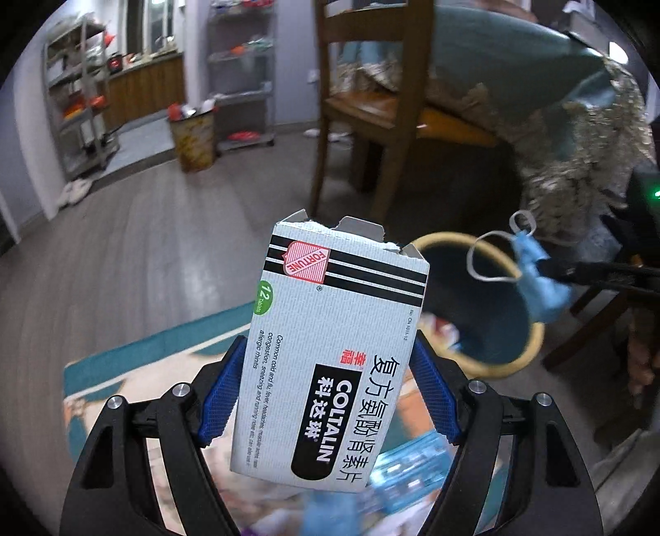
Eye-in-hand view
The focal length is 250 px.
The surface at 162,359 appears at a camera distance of 0.25 m.
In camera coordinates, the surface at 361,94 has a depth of 0.58 m.
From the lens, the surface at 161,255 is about 0.67 m away.
